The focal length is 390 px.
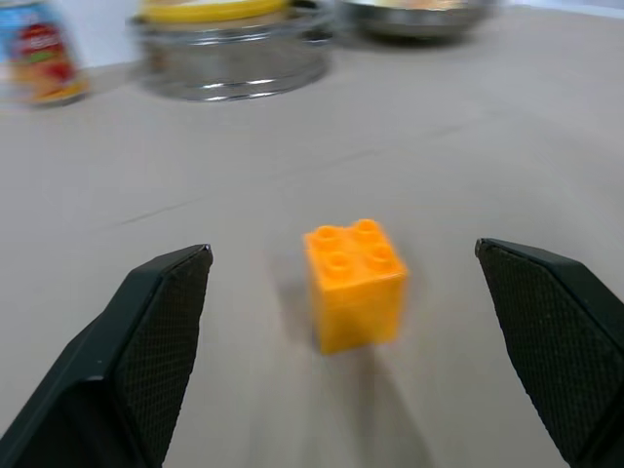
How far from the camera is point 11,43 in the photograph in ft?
1.151

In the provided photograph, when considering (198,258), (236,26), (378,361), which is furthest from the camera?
(236,26)

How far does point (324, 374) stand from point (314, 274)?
0.130ft

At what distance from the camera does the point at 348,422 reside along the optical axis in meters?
0.133

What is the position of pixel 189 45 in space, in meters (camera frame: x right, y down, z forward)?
(-0.121, -0.187, 0.374)

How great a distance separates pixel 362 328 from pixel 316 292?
0.077 ft

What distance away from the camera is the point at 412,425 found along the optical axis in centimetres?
13.0

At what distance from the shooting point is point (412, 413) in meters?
0.133

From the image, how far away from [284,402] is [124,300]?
0.294 ft

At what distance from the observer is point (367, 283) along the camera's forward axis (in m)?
0.138

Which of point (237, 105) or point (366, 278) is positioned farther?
point (237, 105)

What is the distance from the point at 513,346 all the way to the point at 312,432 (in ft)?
0.252

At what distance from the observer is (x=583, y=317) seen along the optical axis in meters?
0.064

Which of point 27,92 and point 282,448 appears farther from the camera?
point 27,92

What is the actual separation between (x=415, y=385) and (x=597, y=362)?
8.9 cm

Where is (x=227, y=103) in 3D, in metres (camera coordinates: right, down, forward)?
(-0.091, -0.140, 0.409)

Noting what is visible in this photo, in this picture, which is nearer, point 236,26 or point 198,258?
point 198,258

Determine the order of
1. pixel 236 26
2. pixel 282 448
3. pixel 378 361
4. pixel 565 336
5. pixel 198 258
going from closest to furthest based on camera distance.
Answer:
pixel 565 336 < pixel 198 258 < pixel 282 448 < pixel 378 361 < pixel 236 26

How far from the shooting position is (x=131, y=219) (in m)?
0.241

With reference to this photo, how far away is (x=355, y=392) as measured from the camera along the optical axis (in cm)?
14.2

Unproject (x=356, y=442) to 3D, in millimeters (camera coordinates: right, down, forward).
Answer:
(15, 69, 127)

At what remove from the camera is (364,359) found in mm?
154
